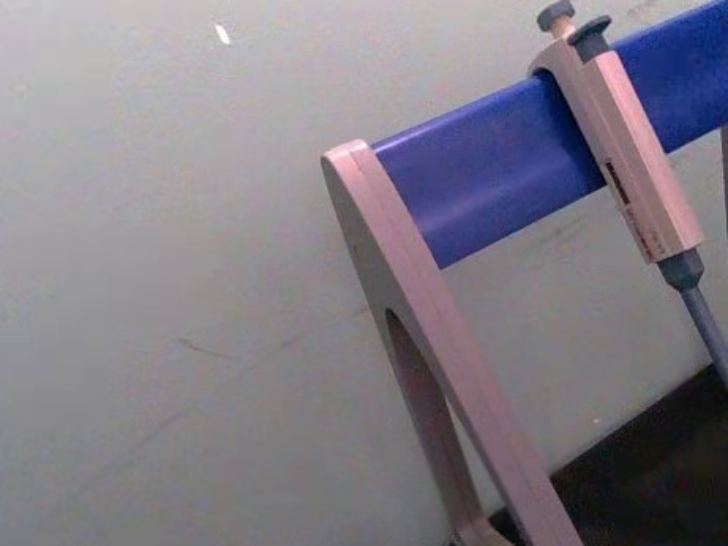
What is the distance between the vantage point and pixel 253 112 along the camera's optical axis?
0.355 metres

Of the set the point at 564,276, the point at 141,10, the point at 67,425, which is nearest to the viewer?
the point at 141,10

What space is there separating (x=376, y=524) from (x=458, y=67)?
30.7cm

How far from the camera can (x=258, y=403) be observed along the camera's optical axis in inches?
15.32

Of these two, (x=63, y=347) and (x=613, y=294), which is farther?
(x=613, y=294)

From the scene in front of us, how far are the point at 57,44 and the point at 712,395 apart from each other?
1.332 ft

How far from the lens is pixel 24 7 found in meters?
0.319

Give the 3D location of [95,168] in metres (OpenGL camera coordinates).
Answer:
(-0.141, 0.055, -0.341)

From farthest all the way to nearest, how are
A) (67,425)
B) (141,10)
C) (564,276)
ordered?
(564,276)
(67,425)
(141,10)

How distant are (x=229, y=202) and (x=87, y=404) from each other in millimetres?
141

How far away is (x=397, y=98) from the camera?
1.220 feet

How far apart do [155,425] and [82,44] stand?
0.212 meters

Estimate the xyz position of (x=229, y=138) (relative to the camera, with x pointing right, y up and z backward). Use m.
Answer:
(-0.074, 0.075, -0.354)

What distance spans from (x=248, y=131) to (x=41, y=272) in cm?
13.4

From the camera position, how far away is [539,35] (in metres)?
0.384

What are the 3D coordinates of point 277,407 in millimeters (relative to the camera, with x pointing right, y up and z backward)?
(-54, -84, -392)

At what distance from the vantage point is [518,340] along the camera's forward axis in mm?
419

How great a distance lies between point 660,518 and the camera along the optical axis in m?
0.281

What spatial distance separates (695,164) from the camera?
0.429m

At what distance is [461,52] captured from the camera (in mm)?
375

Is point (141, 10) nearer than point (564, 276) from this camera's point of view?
Yes

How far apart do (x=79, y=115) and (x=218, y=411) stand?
182 millimetres

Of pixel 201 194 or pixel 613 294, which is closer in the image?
pixel 201 194
